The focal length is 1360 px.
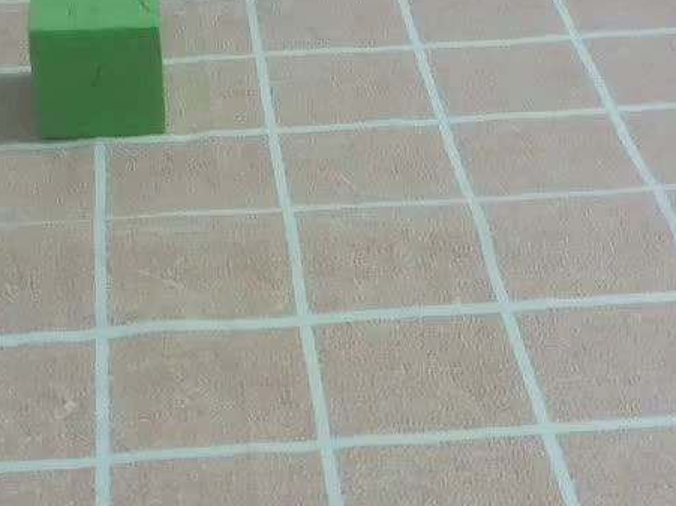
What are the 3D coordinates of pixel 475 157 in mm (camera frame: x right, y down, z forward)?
(37, -26, 376)

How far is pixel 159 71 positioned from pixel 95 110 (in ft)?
0.073

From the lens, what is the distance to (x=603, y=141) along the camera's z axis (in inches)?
15.07

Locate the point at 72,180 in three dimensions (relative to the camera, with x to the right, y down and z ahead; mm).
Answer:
(-72, -20, 365)

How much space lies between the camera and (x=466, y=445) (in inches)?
11.65

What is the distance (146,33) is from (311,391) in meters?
0.113

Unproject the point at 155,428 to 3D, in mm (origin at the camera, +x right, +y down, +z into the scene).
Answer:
(-40, 39, 297)

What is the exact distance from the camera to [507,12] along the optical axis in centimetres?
43.5

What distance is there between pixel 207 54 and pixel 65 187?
7.5 centimetres

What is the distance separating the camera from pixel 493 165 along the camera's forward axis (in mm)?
373

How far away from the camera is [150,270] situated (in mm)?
336

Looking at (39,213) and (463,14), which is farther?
(463,14)

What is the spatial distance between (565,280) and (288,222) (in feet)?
0.234

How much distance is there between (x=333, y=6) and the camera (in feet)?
1.432

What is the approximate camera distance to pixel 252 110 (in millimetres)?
391

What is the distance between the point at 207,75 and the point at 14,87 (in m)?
0.057

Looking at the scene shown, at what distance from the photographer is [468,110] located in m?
0.393

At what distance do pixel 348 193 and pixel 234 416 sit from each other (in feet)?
0.281

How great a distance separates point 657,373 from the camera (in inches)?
12.38
